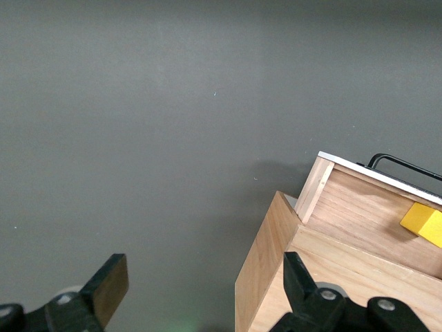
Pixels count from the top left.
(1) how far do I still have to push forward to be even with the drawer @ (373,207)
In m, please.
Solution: About 0.302 metres
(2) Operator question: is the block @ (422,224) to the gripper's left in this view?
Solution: No
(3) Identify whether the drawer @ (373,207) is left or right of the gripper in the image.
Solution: Right
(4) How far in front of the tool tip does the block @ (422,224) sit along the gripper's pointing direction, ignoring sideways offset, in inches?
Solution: About 10.1 inches
